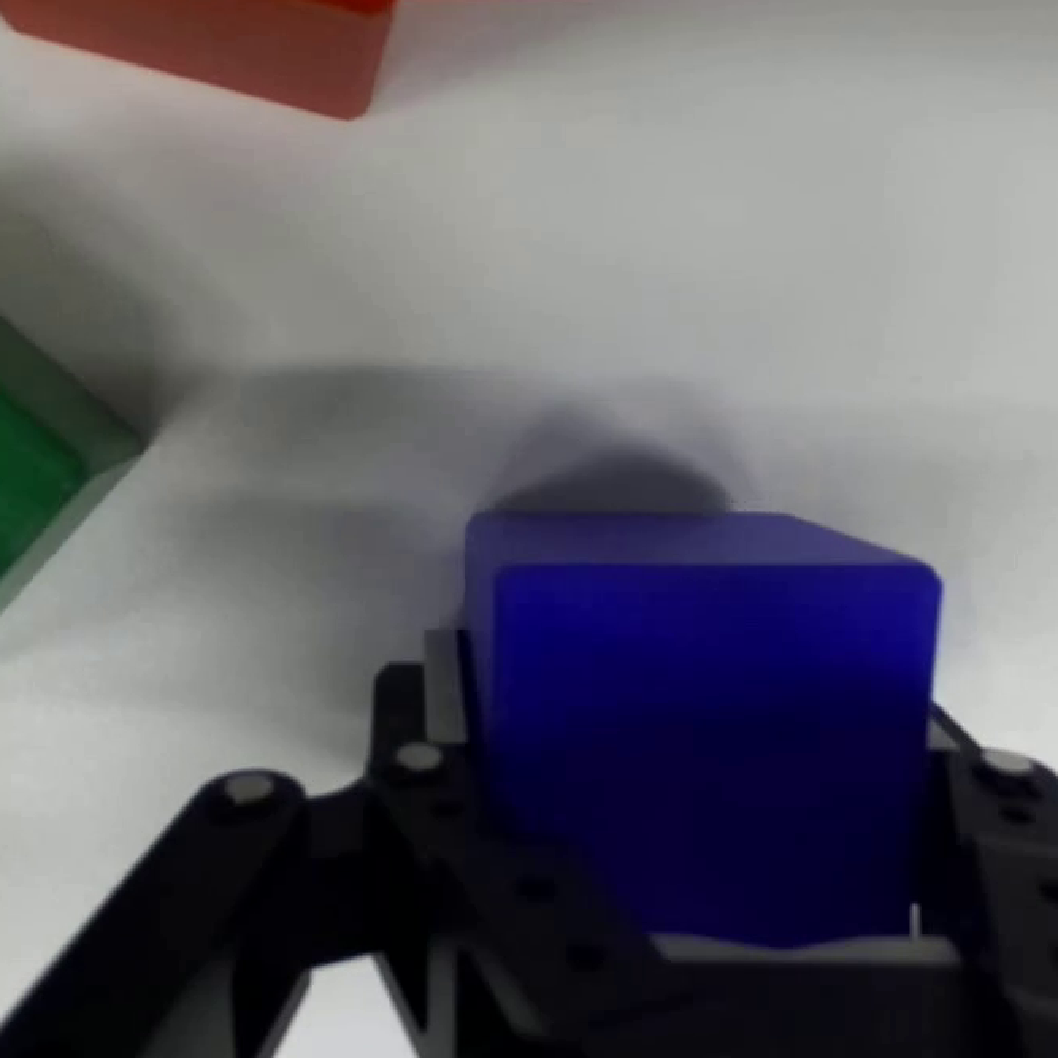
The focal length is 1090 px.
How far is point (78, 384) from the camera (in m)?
0.157
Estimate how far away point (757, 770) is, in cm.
12.3
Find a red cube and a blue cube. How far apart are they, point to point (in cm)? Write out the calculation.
Red cube: at (287, 48), depth ≈ 12.6 cm
Blue cube: at (697, 643), depth ≈ 12.0 cm
Difference in the image plane ≈ 8.3 cm
Depth difference = 12.6 - 12.0 = 0.6 cm
Straight-line distance = √(difference in the image plane² + depth difference²) = √(8.3² + 0.6²) = 8.3 cm
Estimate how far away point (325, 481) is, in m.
0.165
